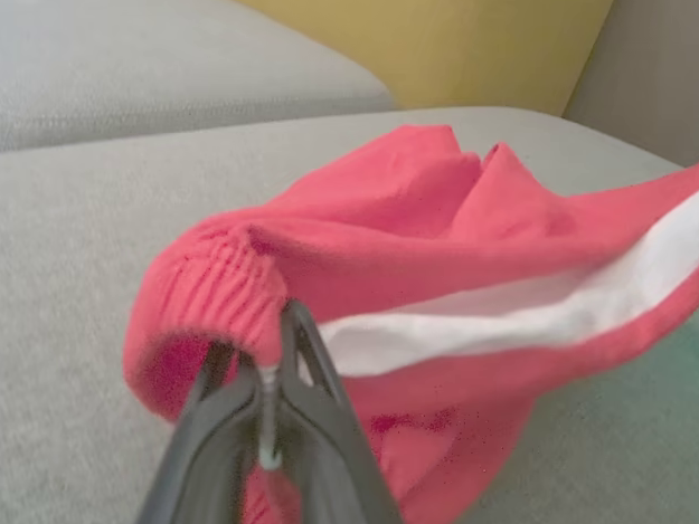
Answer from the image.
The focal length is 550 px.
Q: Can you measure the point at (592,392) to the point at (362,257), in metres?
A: around 0.170 m
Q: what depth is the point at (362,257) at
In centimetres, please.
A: around 13.6 cm
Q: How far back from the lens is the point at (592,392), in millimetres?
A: around 257 mm
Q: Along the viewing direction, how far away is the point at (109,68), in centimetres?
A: around 56.3 cm
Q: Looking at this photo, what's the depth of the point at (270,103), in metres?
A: around 0.637 m
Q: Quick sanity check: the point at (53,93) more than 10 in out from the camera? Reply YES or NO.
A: YES
